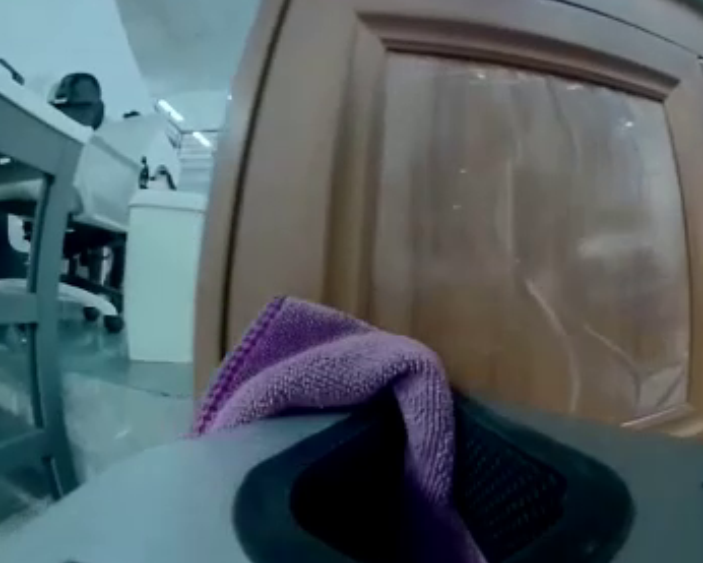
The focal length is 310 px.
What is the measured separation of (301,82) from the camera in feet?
0.381

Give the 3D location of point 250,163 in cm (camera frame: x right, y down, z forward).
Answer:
(-4.1, -4.5, 11.5)

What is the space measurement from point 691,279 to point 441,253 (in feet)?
0.467

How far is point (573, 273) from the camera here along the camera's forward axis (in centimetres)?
11.3

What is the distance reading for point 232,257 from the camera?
0.125 m

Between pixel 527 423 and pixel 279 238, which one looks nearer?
pixel 527 423

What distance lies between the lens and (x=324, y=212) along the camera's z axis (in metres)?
0.121

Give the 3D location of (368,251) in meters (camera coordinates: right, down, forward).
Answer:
(0.007, -0.012, 0.124)

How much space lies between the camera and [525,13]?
0.106 metres

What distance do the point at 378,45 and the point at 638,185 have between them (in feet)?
0.489

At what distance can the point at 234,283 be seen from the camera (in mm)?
125

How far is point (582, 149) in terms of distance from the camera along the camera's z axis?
0.111 meters

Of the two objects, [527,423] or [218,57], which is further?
[218,57]

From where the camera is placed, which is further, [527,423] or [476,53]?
[476,53]

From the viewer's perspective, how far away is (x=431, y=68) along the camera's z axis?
4.63 inches

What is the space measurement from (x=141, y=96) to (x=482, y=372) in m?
5.199

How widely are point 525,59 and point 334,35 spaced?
94mm

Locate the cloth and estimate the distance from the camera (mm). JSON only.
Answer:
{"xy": [356, 377], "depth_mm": 88}
